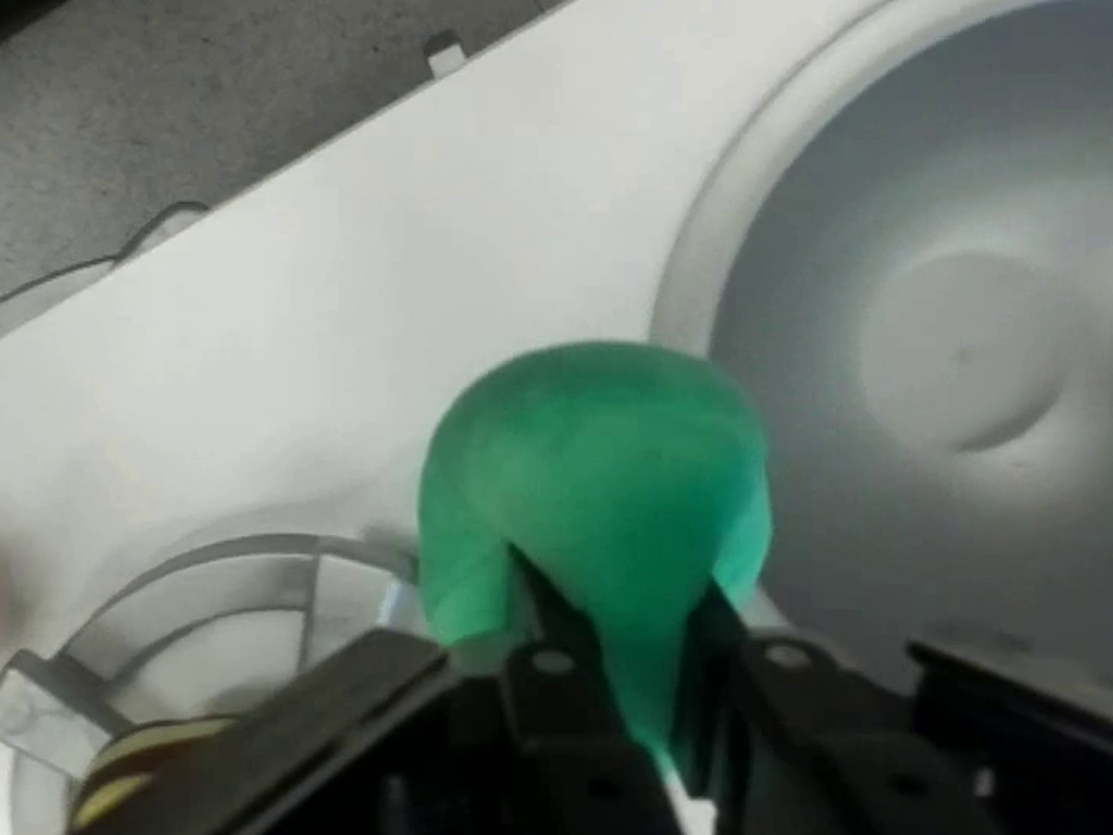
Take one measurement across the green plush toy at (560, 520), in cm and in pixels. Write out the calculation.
Physical span ≈ 4.9 cm
Opposite edges: (422, 469), (754, 591)
Span in the image = √((754 - 422)² + (591 - 469)²) = 354 px
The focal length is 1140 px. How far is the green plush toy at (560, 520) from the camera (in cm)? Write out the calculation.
Distance from the camera = focal length · physical span / span in the image = 1140 · 4.9 / 354 = 15.8 cm
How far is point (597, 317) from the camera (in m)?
0.240
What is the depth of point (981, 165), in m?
0.226
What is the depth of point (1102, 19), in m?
0.215
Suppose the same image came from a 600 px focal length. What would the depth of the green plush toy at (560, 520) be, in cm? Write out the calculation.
Distance from the camera = focal length · physical span / span in the image = 600 · 4.9 / 354 = 8.3 cm
